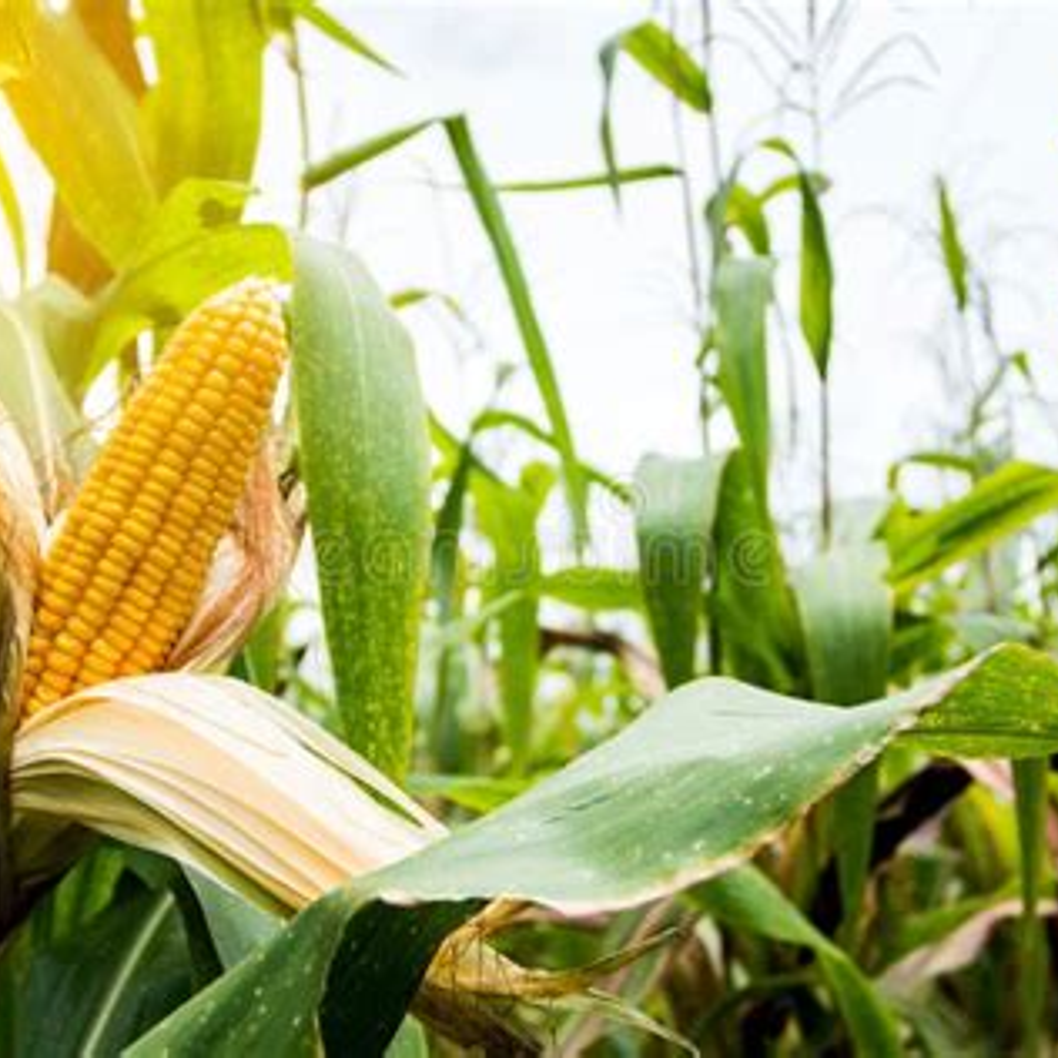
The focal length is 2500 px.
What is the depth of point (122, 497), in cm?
96.1
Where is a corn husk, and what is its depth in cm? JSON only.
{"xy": [209, 788], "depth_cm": 83.3}
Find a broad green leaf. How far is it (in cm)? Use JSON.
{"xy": [366, 493], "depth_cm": 95.7}
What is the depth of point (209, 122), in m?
1.241
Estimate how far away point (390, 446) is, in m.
0.974
